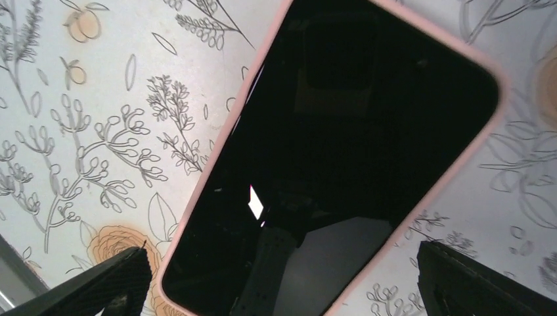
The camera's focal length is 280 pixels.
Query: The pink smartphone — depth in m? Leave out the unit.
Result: 0.103
